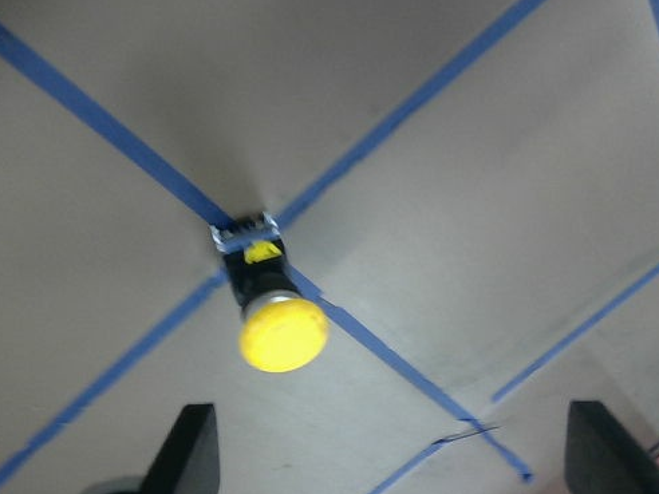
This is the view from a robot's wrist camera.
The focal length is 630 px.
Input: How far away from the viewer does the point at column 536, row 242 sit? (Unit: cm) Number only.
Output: 38.7
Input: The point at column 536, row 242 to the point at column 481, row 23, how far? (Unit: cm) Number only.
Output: 15.0
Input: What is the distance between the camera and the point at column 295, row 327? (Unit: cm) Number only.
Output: 26.0
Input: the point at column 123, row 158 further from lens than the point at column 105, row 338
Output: no
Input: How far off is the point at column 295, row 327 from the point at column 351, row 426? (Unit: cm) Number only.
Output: 19.4
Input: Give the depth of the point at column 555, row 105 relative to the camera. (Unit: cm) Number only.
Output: 33.4
